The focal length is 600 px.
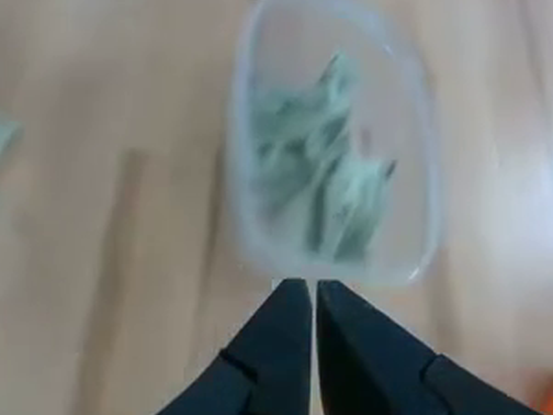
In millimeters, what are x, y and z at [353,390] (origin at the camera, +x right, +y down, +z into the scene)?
(10, 23, 76)

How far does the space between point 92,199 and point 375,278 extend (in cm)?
12.3

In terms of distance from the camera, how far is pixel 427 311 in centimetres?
30.0

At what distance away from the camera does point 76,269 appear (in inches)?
9.41

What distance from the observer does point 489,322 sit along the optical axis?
313 millimetres

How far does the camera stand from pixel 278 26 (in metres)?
0.297

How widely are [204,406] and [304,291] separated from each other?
4.1cm

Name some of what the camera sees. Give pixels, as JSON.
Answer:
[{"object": "small clear plastic container", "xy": [331, 131]}]

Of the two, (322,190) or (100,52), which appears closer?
(322,190)

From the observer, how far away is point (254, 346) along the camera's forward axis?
7.8 centimetres

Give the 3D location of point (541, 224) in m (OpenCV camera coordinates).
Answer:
(0.157, 0.010, 0.359)

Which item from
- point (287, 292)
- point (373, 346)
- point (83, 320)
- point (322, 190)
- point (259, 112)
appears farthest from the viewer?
point (259, 112)

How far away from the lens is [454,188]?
0.342m

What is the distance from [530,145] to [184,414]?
0.369 m

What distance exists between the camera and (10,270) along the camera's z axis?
229 mm

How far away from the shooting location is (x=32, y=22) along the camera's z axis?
10.82 inches

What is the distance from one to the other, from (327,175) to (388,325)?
17.8cm

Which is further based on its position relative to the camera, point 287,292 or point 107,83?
point 107,83
